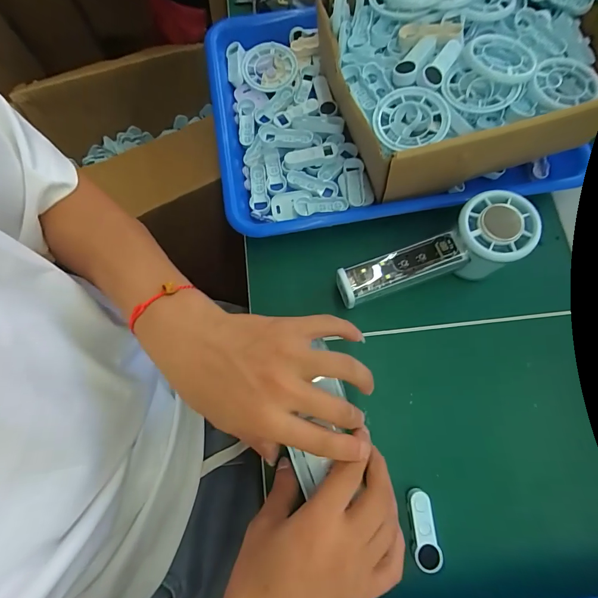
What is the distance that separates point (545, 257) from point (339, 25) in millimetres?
269

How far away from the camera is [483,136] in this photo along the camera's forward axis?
243mm

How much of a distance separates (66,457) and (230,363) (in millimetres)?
112

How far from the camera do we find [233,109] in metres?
0.347

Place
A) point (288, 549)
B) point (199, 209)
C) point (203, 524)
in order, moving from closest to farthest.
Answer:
point (288, 549), point (203, 524), point (199, 209)

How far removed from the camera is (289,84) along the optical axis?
35.2 cm

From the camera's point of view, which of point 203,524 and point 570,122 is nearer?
point 570,122

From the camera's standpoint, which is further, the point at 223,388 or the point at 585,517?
the point at 585,517

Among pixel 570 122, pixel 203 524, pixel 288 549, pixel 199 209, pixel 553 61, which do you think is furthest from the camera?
pixel 199 209

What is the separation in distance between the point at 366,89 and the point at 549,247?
0.214 m

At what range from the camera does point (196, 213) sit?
1.749ft

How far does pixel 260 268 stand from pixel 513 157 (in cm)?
23.4

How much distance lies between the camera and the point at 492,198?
0.852ft

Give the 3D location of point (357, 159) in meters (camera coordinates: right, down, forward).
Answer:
(0.055, -0.132, 0.323)

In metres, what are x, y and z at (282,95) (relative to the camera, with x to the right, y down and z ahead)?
(-0.017, -0.207, 0.347)

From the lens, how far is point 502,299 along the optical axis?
0.298m

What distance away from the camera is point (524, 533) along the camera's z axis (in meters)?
0.257

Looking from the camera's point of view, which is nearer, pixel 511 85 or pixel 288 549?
pixel 288 549

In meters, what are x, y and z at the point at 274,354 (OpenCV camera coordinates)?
(-0.014, 0.033, 0.205)

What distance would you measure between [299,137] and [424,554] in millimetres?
356

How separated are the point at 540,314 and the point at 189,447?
33.5cm

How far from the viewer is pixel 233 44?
1.178 feet

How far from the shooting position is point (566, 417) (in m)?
0.275
